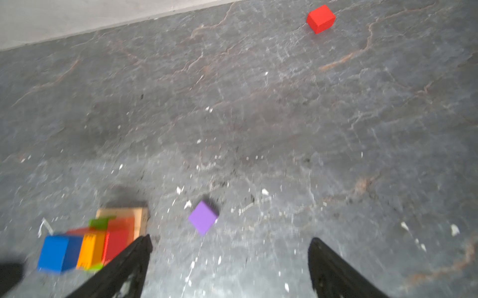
Operator: which way should the gripper go, right or left, to line up with the purple cube at (203, 217)?
Robot: Left
Operator: On the image's horizontal axis, does the red cube at (320, 18) fall left or right of the purple cube at (203, 217)?
Robot: Right
Operator: If the robot picked up the purple cube at (203, 217) and carried it over to the red cube at (320, 18), would it move up or down in the image?
Robot: Up
